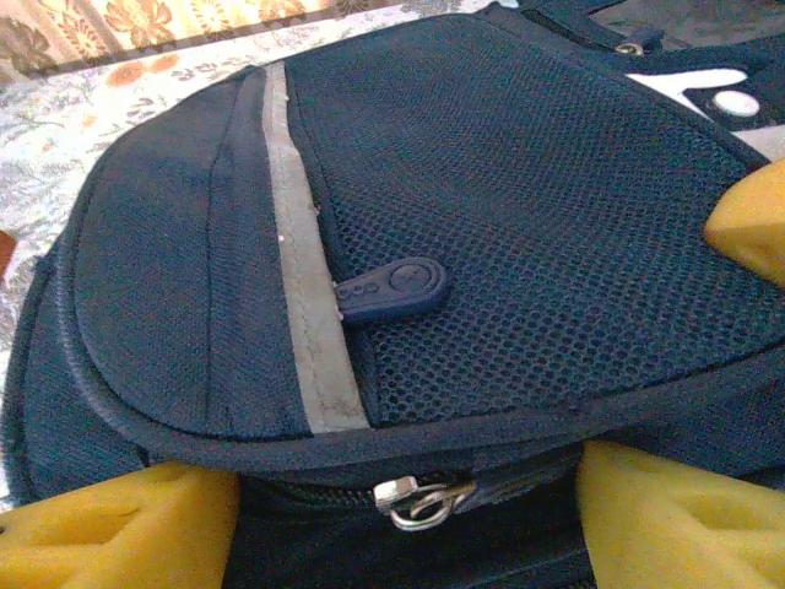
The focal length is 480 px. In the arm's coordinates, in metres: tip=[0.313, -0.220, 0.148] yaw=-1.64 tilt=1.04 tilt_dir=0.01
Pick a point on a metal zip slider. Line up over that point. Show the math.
Metal zip slider: pixel (423, 501)
Where the gripper would land: (405, 470)
Offset right in the image: about 0.004 m
Offset up in the image: about -0.007 m
Image right, in the arm's axes = (cos(yaw), sin(yaw)) = (cos(-1.64), sin(-1.64)) = (-0.069, -0.998)
Image up, in the arm's axes = (-sin(yaw), cos(yaw)) = (0.998, -0.069)
Move = offset right * image right + offset up * image up = 0.004 * (-0.069, -0.998) + (-0.007) * (0.998, -0.069) = (-0.007, -0.004) m
New position = tip + move = (0.313, -0.220) + (-0.007, -0.004) = (0.306, -0.224) m
Length of the move = sqrt((-0.007)^2 + (-0.004)^2) = 0.008 m
Lined up before the move (within 0.02 m)? 0.008 < 0.02, so yes
